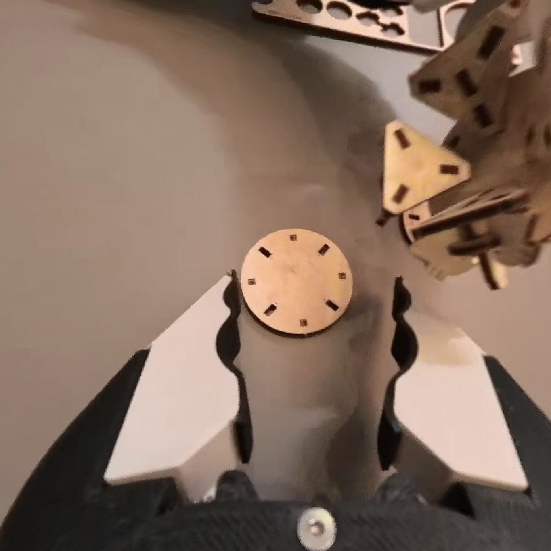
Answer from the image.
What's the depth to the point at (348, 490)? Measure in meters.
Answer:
0.125 m from the camera.
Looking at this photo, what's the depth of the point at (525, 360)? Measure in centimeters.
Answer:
Close to 14.7 cm.
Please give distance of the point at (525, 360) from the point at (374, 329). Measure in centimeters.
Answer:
Looks like 8.1 cm.
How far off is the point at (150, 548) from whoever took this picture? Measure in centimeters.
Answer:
I'd say 4.7 cm.
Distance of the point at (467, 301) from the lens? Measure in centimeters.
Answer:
15.8 cm from the camera.
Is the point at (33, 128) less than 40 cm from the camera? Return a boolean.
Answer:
True
